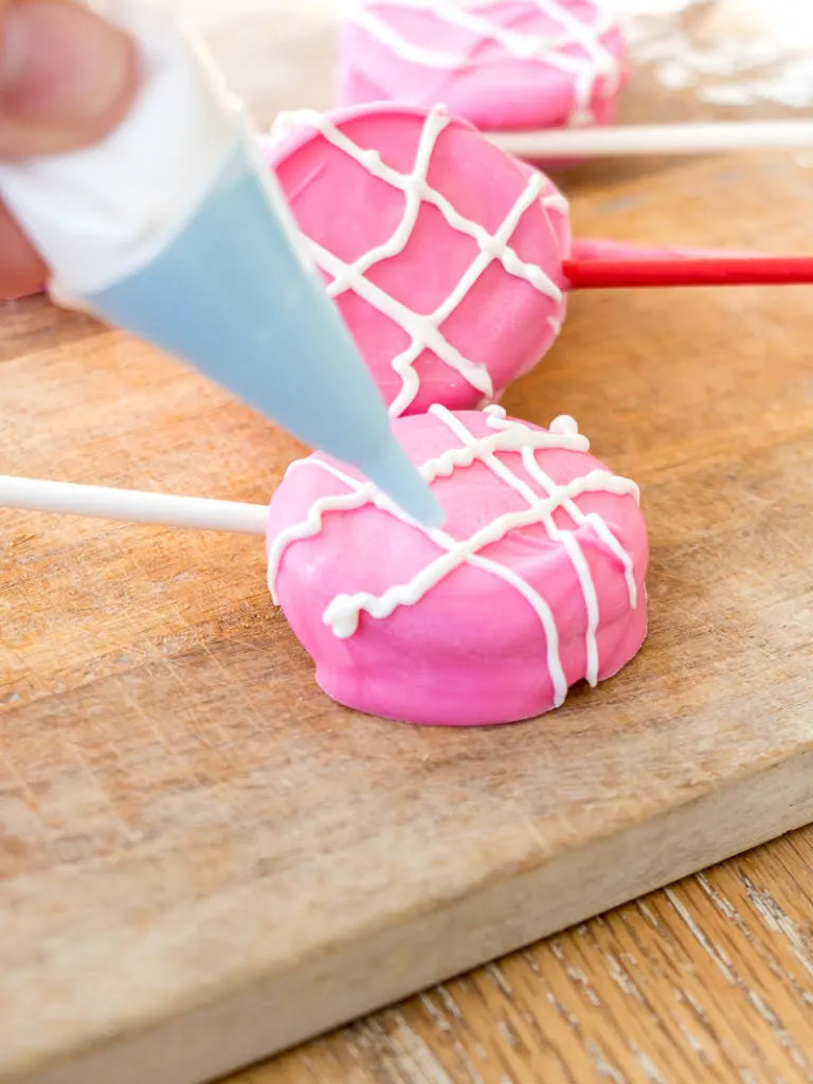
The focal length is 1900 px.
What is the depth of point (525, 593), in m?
0.24
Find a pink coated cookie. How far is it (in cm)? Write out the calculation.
Pixel: (463, 578)
Edges: (271, 588), (645, 555)
Size in pixels = √((645 − 271)² + (588 − 555)²) = 375 px
Physical size ≈ 4.9 cm
Distance from the camera = focal length × physical size ÷ size in pixels = 1900 × 4.9 ÷ 375 = 24.8 cm
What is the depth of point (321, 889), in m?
0.23
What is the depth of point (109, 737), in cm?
25.0
